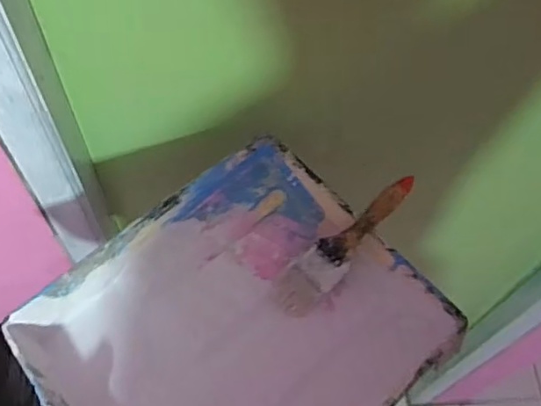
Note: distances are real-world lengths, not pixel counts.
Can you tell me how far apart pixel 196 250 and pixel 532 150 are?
0.839 m

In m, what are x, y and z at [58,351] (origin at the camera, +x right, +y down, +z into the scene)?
(-0.212, 0.148, 0.597)

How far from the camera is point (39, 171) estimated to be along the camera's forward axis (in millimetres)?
653

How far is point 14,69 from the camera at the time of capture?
51.3cm

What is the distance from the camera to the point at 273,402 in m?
0.579

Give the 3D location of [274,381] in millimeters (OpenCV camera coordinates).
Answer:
(4, 171, 584)

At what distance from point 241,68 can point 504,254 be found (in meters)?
0.897

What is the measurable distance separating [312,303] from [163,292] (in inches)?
5.88

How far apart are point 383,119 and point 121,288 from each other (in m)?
0.424

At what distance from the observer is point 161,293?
24.07 inches

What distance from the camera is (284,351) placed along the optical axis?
589mm

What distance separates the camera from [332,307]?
61.4 centimetres

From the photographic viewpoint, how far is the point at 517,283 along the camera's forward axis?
1.379m

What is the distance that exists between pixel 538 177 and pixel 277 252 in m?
0.779

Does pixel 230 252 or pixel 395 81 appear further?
pixel 395 81

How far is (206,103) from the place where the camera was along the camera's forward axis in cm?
75.0

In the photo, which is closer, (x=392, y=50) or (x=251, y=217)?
(x=251, y=217)

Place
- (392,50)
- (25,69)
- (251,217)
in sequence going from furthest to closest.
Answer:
1. (392,50)
2. (251,217)
3. (25,69)

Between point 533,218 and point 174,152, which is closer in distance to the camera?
point 174,152

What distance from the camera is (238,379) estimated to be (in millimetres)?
587

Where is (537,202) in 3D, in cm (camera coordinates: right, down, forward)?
(52.7, -0.1, 123.7)

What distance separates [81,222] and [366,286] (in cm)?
37.7

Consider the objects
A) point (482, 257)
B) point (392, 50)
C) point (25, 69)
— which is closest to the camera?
point (25, 69)
